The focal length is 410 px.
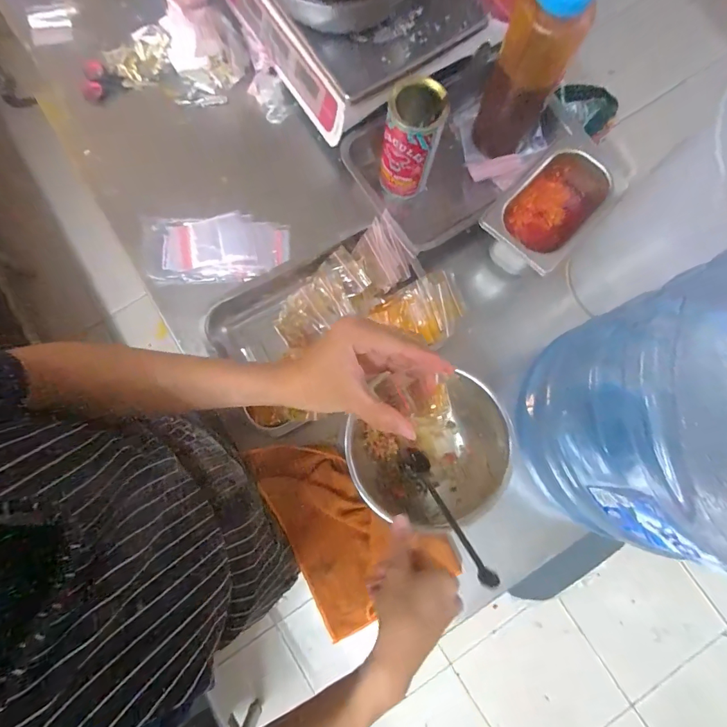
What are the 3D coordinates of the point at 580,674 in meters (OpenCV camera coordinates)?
(0.714, 1.025, 1.335)

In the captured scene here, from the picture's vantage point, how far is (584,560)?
2.805 ft

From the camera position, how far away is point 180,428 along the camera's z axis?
465mm

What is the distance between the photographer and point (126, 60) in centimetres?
65.8

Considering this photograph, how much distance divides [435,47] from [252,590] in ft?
2.306

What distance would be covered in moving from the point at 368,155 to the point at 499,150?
195mm

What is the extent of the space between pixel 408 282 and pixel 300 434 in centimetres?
25.3

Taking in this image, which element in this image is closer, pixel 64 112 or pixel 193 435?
pixel 193 435

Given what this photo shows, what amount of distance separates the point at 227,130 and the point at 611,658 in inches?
69.00

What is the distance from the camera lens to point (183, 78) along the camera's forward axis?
0.641m

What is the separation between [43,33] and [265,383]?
2.958 feet

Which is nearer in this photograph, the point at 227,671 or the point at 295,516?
the point at 295,516

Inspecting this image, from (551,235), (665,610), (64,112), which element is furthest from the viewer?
(665,610)

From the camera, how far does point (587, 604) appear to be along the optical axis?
1.367m

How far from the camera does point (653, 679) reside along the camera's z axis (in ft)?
3.826

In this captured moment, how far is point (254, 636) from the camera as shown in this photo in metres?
1.287

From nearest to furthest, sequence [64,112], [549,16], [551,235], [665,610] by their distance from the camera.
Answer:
[549,16] → [551,235] → [64,112] → [665,610]

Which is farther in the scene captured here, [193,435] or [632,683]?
[632,683]

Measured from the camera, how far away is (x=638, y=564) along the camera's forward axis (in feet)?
4.317

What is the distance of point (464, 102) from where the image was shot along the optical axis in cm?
62.6

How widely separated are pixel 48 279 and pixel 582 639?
204.6cm

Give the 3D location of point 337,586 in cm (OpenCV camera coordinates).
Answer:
(-3.3, 28.1, 51.2)

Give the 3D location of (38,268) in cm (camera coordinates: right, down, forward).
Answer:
(-98.9, -29.0, 123.2)
